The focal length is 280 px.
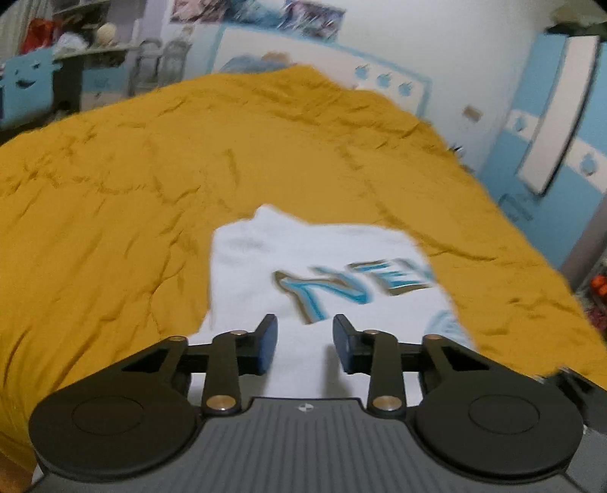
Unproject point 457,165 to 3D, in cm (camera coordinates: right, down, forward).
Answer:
(81.5, -46.2, 131.1)

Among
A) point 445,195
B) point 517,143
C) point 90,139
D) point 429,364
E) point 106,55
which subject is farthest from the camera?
point 517,143

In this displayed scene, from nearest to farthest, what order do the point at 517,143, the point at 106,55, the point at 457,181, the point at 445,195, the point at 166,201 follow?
the point at 166,201, the point at 445,195, the point at 457,181, the point at 106,55, the point at 517,143

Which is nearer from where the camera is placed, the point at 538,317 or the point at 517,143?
the point at 538,317

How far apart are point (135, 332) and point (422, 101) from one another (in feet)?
7.437

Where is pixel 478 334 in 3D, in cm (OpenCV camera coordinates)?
(24.3, 11.4, 33.4)

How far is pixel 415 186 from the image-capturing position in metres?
0.777

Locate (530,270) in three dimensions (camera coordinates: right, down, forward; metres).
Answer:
(0.597, 0.048, 0.576)

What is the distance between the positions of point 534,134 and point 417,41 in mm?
1118

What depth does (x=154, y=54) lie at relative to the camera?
144.8cm

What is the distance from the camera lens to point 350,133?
1.106 meters

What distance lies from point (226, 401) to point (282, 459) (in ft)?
0.075

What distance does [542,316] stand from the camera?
40.4 cm

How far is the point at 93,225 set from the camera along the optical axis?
0.286 m

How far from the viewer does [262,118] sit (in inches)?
38.22

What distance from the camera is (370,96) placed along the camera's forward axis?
150.2 centimetres

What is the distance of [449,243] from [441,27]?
2045 millimetres

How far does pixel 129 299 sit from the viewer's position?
227 millimetres

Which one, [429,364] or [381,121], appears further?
[381,121]

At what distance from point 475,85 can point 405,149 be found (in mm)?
1352

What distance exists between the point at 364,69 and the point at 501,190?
1428 mm

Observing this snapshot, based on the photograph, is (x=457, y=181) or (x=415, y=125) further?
(x=415, y=125)

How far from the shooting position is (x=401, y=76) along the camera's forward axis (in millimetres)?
1712
